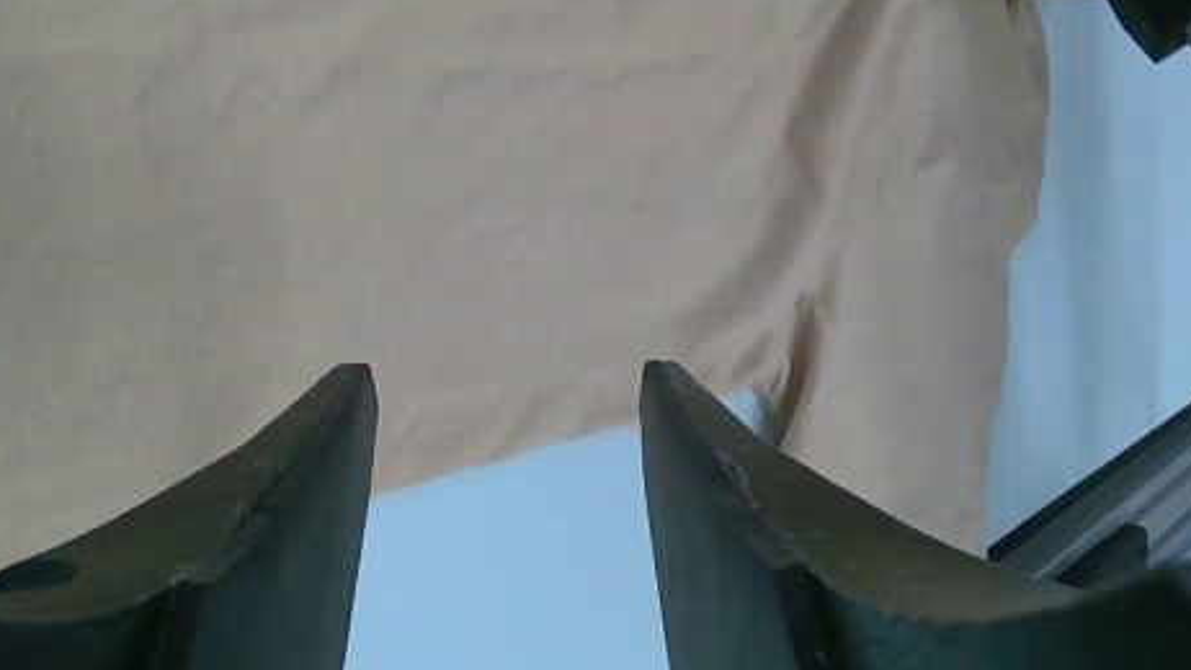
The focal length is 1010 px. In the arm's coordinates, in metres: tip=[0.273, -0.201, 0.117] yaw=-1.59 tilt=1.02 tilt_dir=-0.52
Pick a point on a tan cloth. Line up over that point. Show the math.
Tan cloth: pixel (192, 21)
Spot straight below the gripper: (224, 334)
Gap right in the picture ≈ -0.008 m
Gap up in the picture ≈ 0.070 m
Picture right, in the arm's axes = (cos(yaw), sin(yaw)) = (cos(-1.59), sin(-1.59)) = (-0.019, -1.000)
Picture up, in the arm's axes = (-sin(yaw), cos(yaw)) = (1.000, -0.019)
Move = gap right × picture right + gap up × picture up = -0.008 × (-0.019, -1.000) + 0.070 × (1.000, -0.019) = (0.070, 0.007) m
Goal = tip + move = (0.273, -0.201) + (0.070, 0.007) = (0.343, -0.194) m
Length of the move = √(0.070² + 0.007²) = 0.070 m
Lined up already (within 0.02 m)? 0.070 ≥ 0.02, so no
